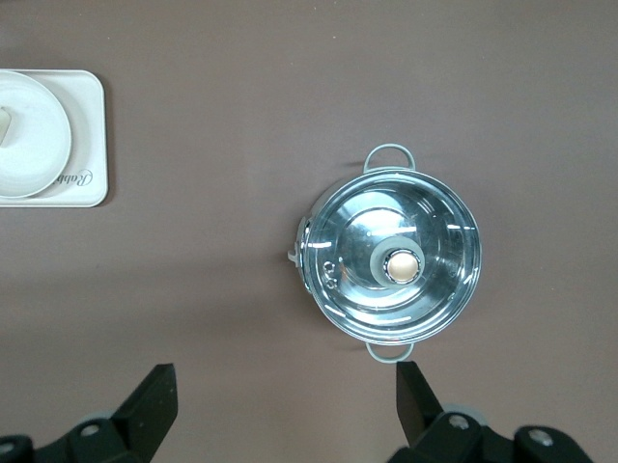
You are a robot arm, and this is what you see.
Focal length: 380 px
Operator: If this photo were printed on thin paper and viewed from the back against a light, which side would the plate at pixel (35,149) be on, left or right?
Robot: right
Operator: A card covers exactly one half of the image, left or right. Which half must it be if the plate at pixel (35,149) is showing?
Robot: right
